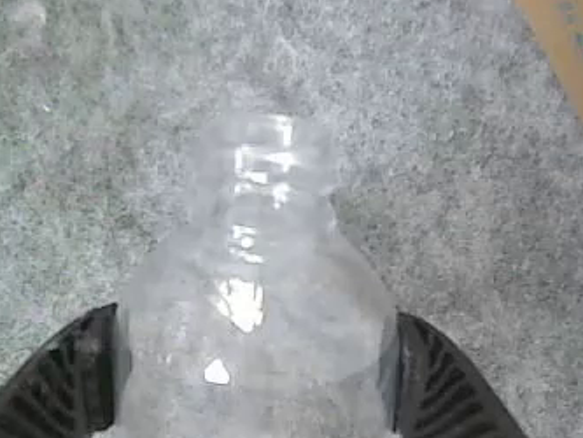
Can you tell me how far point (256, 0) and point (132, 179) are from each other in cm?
5.3

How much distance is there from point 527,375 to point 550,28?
9.3cm

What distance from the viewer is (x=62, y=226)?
0.194m

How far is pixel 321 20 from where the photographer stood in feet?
0.631

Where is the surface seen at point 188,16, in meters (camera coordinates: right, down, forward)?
(-0.025, -0.048, 0.189)

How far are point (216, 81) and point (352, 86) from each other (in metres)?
0.034

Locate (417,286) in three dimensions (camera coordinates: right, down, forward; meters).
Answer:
(0.033, 0.018, 0.207)

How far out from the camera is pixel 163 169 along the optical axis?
0.194 metres

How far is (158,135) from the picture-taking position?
0.193m

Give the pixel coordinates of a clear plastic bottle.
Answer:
(252, 395)

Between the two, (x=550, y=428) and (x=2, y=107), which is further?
(x=550, y=428)

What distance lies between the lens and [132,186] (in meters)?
0.194

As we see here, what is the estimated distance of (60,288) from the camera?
197 mm

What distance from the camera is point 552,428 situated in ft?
0.719

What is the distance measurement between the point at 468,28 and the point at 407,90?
2.1cm

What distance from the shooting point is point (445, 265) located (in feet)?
0.677
